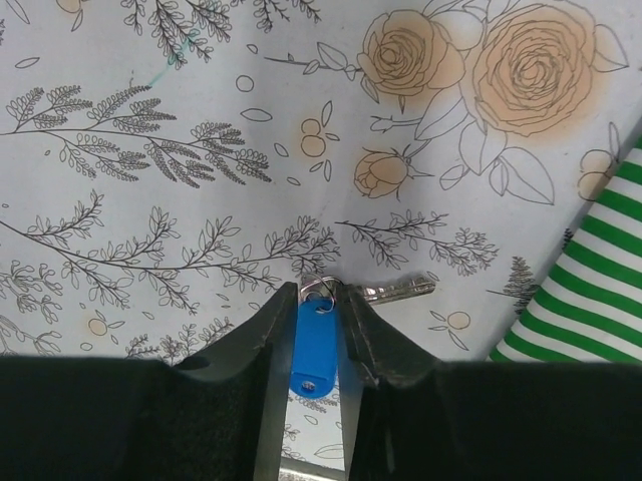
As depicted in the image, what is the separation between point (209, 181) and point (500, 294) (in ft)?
0.390

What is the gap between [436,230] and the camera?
14.3cm

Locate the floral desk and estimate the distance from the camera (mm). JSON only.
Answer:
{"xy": [151, 81], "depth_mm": 141}

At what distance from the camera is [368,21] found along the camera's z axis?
126mm

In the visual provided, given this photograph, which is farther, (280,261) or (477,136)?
(280,261)

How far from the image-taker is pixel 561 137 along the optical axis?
0.420 feet

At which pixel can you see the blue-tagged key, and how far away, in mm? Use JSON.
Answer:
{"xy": [315, 346], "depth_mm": 163}

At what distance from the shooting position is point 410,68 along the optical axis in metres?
0.128

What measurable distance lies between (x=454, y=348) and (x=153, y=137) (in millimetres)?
144

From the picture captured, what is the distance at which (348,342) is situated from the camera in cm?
9.5

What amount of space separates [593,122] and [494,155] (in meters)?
0.032

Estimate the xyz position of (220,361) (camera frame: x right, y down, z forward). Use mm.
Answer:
(-20, 23, 76)

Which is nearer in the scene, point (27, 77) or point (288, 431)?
point (27, 77)

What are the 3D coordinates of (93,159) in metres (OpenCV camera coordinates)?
(-0.091, -0.034, 0.153)

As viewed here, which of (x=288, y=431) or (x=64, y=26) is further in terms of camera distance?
(x=288, y=431)

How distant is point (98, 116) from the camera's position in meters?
0.148

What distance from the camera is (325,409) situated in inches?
6.88

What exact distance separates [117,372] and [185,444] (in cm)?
1.4

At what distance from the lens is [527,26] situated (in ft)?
0.393
